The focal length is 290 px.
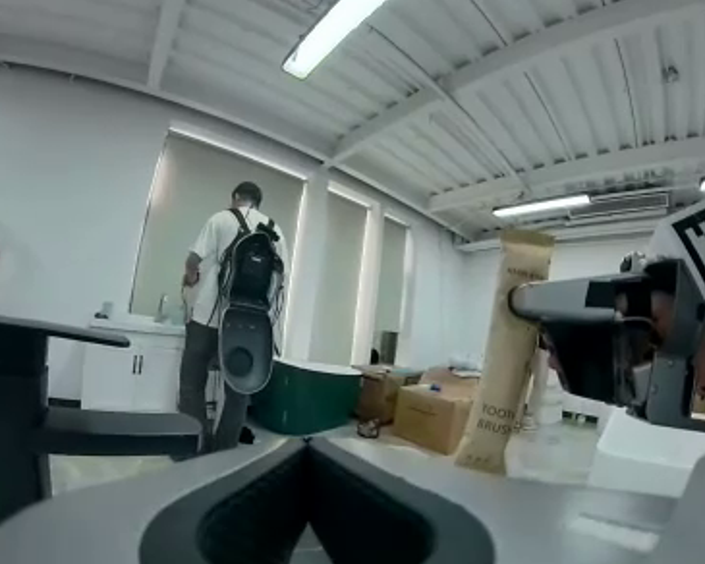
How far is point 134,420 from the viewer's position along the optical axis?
0.15 meters

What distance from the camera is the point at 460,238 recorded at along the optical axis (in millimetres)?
4904

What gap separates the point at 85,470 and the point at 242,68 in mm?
3028

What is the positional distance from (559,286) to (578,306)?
0.02 metres

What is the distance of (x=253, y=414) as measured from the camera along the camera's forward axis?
7.678 ft

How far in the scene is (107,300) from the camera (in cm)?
181.8

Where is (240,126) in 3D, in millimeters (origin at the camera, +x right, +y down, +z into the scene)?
(-1102, -1614, 2658)

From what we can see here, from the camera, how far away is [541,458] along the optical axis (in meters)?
2.16

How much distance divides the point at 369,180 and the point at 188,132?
2.09m

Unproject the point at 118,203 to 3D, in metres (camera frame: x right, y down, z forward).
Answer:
(-1.878, -0.676, 1.898)

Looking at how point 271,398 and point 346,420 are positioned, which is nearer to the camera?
point 271,398

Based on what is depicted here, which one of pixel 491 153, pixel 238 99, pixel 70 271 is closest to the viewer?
pixel 70 271

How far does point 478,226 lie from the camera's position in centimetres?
478.8

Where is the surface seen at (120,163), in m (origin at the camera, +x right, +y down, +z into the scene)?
(-1.894, -1.038, 1.898)

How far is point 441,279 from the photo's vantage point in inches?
187.00

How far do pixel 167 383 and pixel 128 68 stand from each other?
259.3 cm

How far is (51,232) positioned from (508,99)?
3.83 m

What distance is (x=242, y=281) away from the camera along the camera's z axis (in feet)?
4.88

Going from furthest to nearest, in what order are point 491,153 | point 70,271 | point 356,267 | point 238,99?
point 356,267, point 491,153, point 238,99, point 70,271

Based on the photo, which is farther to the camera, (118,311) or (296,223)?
(296,223)

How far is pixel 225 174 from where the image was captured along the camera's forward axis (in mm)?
2602

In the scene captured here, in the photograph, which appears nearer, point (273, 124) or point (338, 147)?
point (273, 124)

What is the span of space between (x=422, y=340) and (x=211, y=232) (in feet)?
11.78
